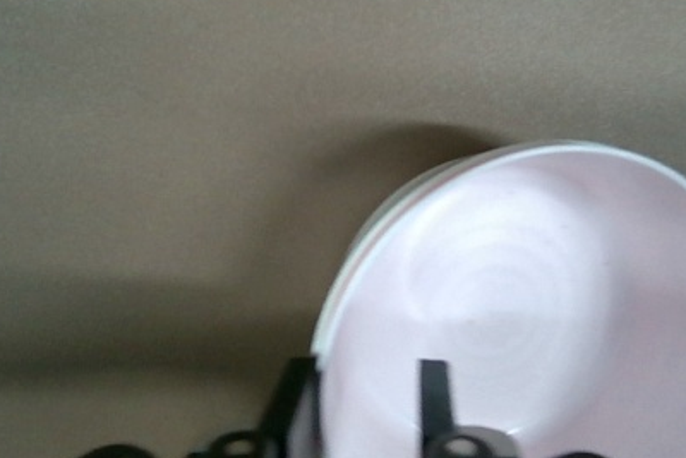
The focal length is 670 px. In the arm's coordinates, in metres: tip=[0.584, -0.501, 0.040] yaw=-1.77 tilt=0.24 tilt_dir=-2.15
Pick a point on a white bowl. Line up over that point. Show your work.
White bowl: pixel (580, 287)
Going straight down, the gripper lands at: (357, 395)
Error right in the picture ~ 0.069 m
Error up in the picture ~ 0.020 m
Picture right, in the arm's axes = (cos(yaw), sin(yaw)) = (cos(-1.77), sin(-1.77)) = (-0.198, -0.980)
Picture up, in the arm's axes = (-sin(yaw), cos(yaw)) = (0.980, -0.198)
Move = error right * picture right + error up * picture up = 0.069 * (-0.198, -0.980) + 0.020 * (0.980, -0.198) = (0.006, -0.072) m
Goal = tip + move = (0.584, -0.501) + (0.006, -0.072) = (0.590, -0.573) m
Length of the move = sqrt(0.006**2 + (-0.072)**2) = 0.072 m
Already lined up (within 0.02 m)? 0.072 >= 0.02, so no
